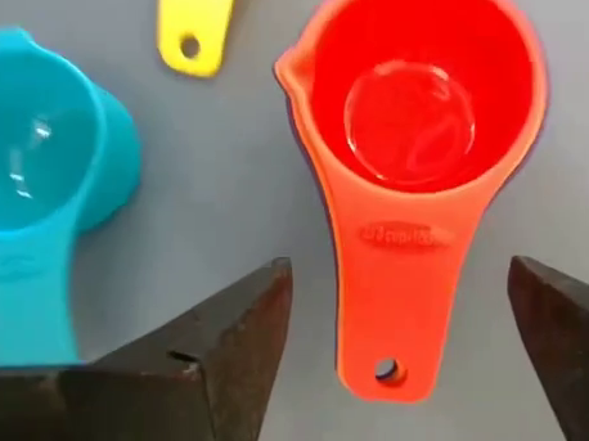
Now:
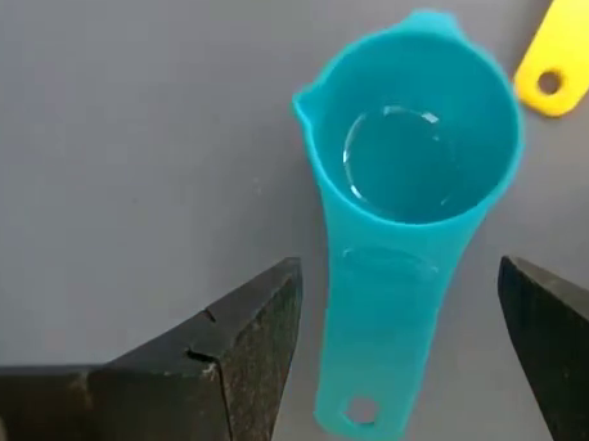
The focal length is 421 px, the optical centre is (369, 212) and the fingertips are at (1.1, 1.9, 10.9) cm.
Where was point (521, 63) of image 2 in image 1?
[159, 31]
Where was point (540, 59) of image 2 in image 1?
[173, 25]
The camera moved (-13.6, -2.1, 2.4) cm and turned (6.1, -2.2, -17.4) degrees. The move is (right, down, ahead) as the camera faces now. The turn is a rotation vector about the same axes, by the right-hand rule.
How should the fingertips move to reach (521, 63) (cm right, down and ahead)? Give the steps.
Match in image 1: (159, 31)
Lens distortion: small
Without the rotation = (159, 31) rotated by (-6.1, 2.2, 17.4) degrees = (240, 36)
Parallax in x = 240 - 521 = -281 px
Pixels from centre = 240 - 369 = -129 px
Depth = (focal length * move right - pixels from centre * move ahead) / parallax = (421 * (-13.6) - (-129) * 2.4) / (-281) = (-5725.6 - (-309.6)) / (-281) = -5416 / (-281) = 19.3 cm
Right of the camera = (x - centre x) * depth / focal length = (521 - 369) * 19.3 / 421 = 7.0 cm
Down from the camera = (y - centre y) * depth / focal length = (63 - 212) * 19.3 / 421 = -6.8 cm
Offset = (right, down, depth) - fingertips = (7.0, -6.8, 19.3) - (1.1, 1.9, 10.9) = (5.9, -8.7, 8.4) cm
Would the fingertips close on that exact spot? no
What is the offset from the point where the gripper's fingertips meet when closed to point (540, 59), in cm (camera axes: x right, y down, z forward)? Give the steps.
Match in image 1: (173, 25)
Lens distortion: small
Without the rotation = (173, 25) rotated by (-6.1, 2.2, 17.4) degrees = (255, 34)
Parallax in x = 255 - 540 = -285 px
Pixels from centre = 255 - 369 = -114 px
Depth = (focal length * move right - pixels from centre * move ahead) / parallax = (421 * (-13.6) - (-114) * 2.4) / (-285) = (-5725.6 - (-273.6)) / (-285) = -5452 / (-285) = 19.1 cm
Right of the camera = (x - centre x) * depth / focal length = (540 - 369) * 19.1 / 421 = 7.8 cm
Down from the camera = (y - centre y) * depth / focal length = (59 - 212) * 19.1 / 421 = -6.9 cm
Offset = (right, down, depth) - fingertips = (7.8, -6.9, 19.1) - (1.1, 1.9, 10.9) = (6.7, -8.8, 8.2) cm
Would the fingertips close on that exact spot? no
